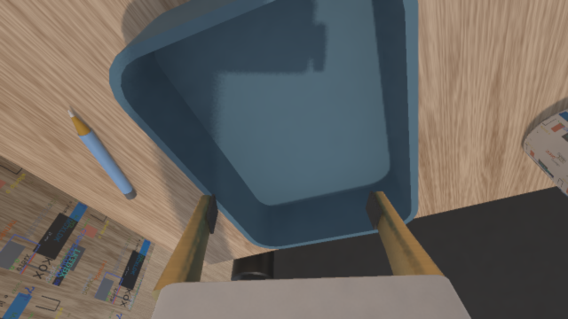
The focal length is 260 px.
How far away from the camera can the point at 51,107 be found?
0.872 feet

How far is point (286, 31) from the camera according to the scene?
212 millimetres

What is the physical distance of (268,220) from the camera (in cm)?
36.6

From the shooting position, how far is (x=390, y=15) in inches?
6.81

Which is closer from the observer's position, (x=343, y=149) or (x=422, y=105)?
(x=422, y=105)

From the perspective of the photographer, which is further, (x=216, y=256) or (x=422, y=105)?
(x=216, y=256)

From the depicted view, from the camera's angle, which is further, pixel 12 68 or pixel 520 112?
pixel 520 112

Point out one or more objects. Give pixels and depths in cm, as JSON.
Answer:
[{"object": "marker", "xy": [103, 157], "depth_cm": 30.0}, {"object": "bin", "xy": [283, 109], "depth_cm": 26.5}]

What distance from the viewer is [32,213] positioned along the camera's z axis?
464 millimetres

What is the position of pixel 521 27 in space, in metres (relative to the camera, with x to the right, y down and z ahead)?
(0.192, -0.108, 0.213)

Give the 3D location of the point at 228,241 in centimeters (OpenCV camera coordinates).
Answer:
(-9.9, 14.6, 46.7)

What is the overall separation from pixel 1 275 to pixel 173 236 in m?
0.26

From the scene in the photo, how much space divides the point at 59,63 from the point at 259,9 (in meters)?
0.19

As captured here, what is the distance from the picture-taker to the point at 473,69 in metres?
0.24

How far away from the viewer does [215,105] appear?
262 millimetres

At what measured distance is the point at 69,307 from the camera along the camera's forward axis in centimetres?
47.1

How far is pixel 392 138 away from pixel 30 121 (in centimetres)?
38.7

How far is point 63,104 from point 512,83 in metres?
0.44
